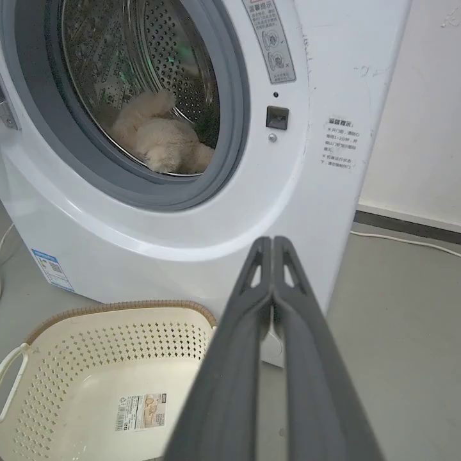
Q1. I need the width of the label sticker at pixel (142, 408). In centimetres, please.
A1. Best guess: 6.0 centimetres.

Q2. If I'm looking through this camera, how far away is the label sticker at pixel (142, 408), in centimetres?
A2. It's roughly 57.9 centimetres from the lens.

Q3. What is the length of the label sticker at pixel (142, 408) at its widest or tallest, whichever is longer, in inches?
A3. Roughly 3.4 inches.

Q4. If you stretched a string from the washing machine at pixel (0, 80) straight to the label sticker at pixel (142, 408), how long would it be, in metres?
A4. Straight line: 0.576 metres.

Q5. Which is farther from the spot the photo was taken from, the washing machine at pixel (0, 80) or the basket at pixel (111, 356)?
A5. The basket.

